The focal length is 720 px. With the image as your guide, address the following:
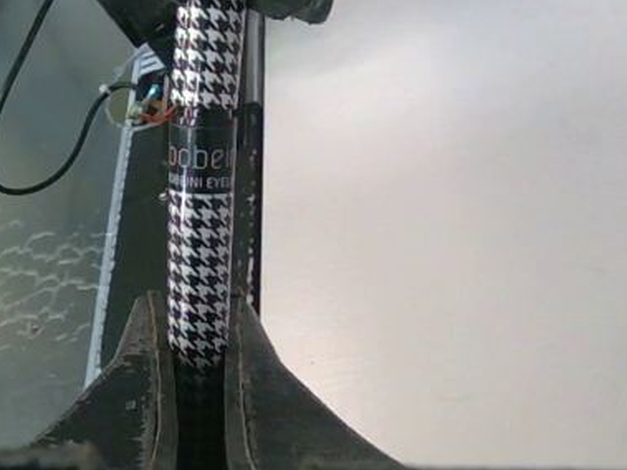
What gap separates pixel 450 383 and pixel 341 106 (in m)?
0.23

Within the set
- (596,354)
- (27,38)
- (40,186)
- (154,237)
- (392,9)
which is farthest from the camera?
(27,38)

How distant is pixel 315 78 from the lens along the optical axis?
0.56 meters

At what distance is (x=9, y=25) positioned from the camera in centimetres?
78.3

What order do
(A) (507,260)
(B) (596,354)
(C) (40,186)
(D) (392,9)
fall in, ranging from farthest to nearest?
(C) (40,186) > (D) (392,9) > (A) (507,260) > (B) (596,354)

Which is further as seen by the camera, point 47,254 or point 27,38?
point 27,38

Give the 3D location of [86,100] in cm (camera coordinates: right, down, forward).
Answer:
(-21.5, -12.8, 65.3)

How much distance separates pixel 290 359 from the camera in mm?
446

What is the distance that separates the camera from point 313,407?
0.09 m

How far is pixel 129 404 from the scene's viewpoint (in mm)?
87

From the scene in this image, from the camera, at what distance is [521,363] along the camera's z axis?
1.300ft

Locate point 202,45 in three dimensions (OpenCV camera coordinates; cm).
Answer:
(-1.5, -2.6, 9.7)

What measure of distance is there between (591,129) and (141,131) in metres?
0.34

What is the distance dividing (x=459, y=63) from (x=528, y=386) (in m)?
0.23

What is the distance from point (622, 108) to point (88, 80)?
1.514 feet

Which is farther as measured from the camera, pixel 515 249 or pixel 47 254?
pixel 47 254

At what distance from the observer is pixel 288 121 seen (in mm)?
548

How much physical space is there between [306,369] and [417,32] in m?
0.27

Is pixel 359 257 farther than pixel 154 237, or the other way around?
pixel 154 237

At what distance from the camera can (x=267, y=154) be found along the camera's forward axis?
539 millimetres

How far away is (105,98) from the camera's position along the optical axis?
64.1cm

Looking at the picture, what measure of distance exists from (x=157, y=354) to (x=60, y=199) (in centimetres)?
53.1

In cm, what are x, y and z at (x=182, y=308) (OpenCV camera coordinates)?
(-2.0, 1.1, 10.7)
